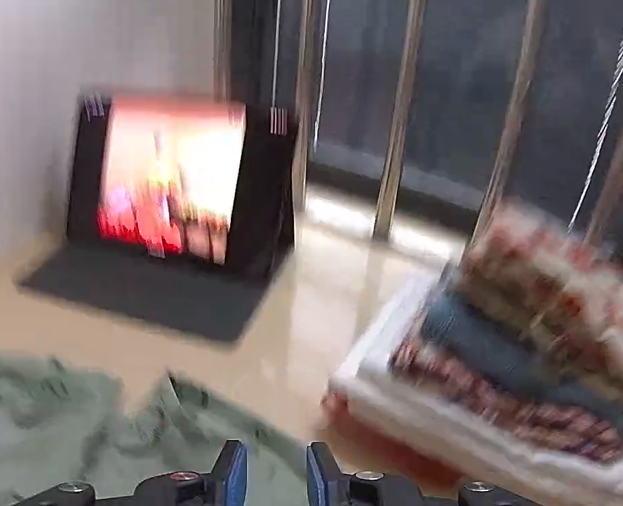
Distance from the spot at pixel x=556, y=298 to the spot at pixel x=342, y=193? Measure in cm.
40.4
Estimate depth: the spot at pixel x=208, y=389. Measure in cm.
41.9
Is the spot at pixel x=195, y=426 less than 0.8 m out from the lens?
yes
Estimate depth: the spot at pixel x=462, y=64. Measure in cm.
52.6
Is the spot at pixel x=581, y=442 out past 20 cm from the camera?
yes
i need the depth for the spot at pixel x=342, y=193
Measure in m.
0.696
